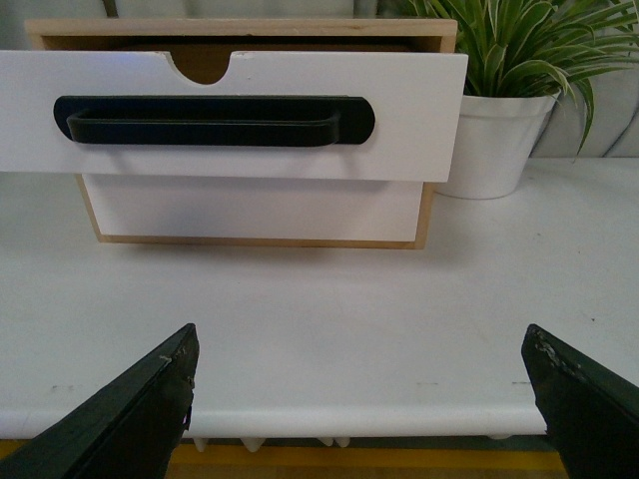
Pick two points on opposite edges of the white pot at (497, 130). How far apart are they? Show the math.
Physical span ~ 13.2 cm
Edge pixels: (481, 198), (509, 98)
Apparent span = sqrt((509 - 481)**2 + (198 - 98)**2) = 104 px
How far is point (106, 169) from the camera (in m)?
0.28
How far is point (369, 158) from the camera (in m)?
0.26
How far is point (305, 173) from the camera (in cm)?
27.2
